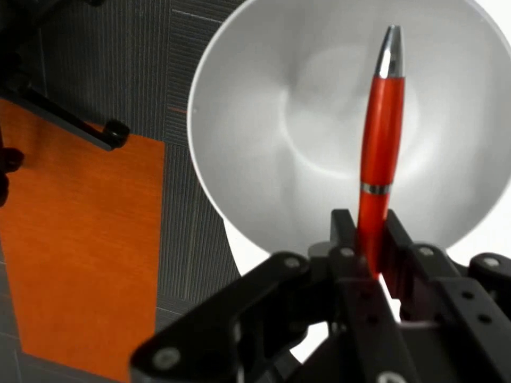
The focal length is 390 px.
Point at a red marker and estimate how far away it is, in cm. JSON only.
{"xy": [386, 99], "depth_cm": 12.9}
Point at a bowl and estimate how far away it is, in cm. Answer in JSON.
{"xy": [281, 85], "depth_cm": 25.1}
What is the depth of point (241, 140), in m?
0.25
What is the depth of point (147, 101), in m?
1.04
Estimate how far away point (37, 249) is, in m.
1.39
